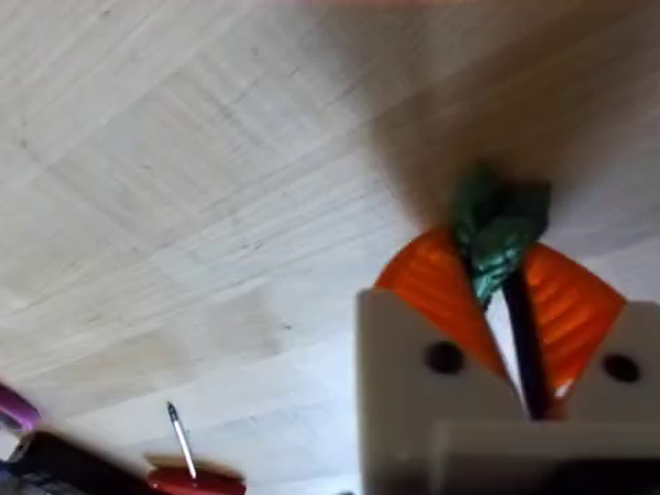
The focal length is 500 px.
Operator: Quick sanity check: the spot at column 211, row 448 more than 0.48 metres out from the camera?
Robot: No.
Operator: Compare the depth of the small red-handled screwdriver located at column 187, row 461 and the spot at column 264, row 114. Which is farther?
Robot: The small red-handled screwdriver located at column 187, row 461.
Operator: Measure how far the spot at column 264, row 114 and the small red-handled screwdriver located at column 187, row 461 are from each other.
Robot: Approx. 0.268 metres.
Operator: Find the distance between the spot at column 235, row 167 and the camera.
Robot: Approx. 0.190 metres.
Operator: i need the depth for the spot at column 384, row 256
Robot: Approx. 0.204 metres.
